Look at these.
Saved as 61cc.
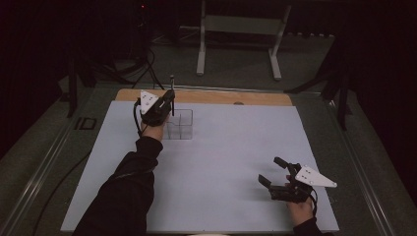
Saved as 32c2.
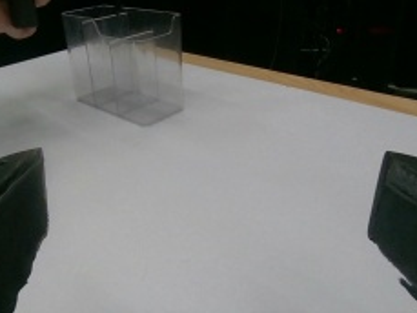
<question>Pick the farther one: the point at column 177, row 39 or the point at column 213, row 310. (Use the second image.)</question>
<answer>the point at column 177, row 39</answer>
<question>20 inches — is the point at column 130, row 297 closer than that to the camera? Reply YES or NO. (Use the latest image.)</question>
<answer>YES</answer>
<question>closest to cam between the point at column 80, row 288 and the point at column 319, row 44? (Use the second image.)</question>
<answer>the point at column 80, row 288</answer>
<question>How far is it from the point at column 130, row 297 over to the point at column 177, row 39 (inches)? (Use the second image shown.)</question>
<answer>10.2 inches</answer>
